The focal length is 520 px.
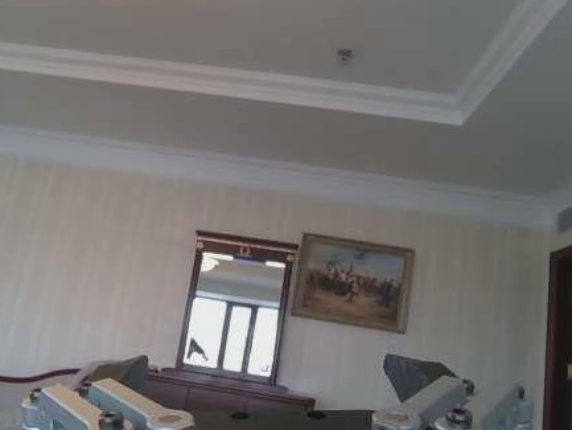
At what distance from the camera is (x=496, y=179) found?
3.71m

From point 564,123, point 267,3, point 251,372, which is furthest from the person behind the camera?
point 251,372

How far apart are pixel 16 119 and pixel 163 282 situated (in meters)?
1.60

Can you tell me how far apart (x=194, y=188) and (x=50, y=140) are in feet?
3.89

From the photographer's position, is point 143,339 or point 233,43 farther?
point 143,339

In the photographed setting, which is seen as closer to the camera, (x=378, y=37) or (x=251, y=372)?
(x=378, y=37)

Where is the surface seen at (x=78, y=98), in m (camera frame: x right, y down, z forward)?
(-1.315, -0.738, 3.239)

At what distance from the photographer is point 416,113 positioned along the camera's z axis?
9.920ft

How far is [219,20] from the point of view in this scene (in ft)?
8.36

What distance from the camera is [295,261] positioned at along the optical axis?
3757 millimetres

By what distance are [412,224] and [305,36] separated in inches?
69.98

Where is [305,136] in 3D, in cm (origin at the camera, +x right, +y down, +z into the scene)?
(12.1, -50.0, 342.5)

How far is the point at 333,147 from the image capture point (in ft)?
11.60

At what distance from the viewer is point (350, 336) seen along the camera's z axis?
364.6cm

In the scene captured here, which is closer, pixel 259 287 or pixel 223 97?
pixel 223 97

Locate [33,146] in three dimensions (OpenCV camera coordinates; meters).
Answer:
(-1.943, -0.532, 3.885)

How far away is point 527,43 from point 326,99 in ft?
3.46

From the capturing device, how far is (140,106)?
3.27m

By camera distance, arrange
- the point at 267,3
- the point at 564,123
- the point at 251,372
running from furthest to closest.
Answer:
the point at 251,372 → the point at 564,123 → the point at 267,3

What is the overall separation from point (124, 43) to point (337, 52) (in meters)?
1.14

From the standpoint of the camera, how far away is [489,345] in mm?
3672

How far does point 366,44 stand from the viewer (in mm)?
2626

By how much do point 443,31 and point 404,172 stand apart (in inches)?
55.99
